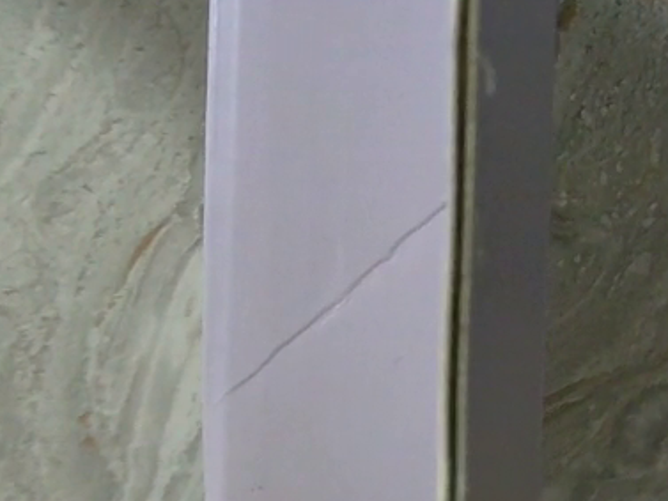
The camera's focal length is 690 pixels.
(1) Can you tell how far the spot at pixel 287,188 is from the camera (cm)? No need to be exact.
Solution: 7
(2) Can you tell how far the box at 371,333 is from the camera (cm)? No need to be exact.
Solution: 7
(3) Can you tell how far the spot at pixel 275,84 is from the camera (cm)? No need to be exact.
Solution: 7
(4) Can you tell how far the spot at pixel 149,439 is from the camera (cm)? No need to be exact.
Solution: 22
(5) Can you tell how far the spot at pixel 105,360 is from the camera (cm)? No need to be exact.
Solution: 22
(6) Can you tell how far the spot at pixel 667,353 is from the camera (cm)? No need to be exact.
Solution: 25
